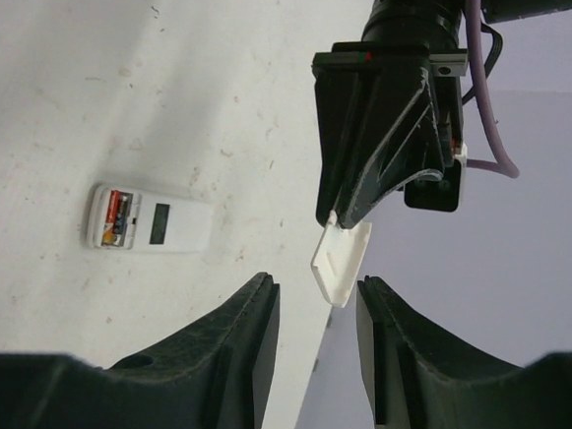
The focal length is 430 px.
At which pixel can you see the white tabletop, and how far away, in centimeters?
(29, 106), 30.2 centimeters

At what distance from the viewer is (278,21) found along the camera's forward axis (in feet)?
1.715

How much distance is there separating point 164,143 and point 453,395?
394mm

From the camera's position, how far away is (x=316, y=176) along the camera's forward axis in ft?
2.229

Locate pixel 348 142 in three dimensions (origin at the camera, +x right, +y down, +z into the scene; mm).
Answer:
(29, -34, 198)

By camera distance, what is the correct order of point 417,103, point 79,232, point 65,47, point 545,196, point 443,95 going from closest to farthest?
point 417,103
point 443,95
point 65,47
point 79,232
point 545,196

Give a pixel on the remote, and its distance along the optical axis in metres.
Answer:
(150, 221), 0.384 metres

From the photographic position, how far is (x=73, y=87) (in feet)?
1.066

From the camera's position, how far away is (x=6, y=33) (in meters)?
0.284

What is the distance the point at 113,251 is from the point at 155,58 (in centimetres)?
17.0

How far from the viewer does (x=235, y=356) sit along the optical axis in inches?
3.18

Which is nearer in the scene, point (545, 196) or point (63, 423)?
point (63, 423)

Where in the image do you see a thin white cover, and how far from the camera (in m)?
(343,265), 0.191 m

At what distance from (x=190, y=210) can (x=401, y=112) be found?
0.914ft

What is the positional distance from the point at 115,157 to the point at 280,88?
0.836ft

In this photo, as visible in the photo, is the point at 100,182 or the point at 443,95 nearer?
the point at 443,95

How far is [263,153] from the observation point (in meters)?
0.544

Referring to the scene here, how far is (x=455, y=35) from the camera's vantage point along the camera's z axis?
0.242 metres

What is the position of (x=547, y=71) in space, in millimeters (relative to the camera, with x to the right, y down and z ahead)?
(515, -282, 796)

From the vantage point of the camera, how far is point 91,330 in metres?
0.374
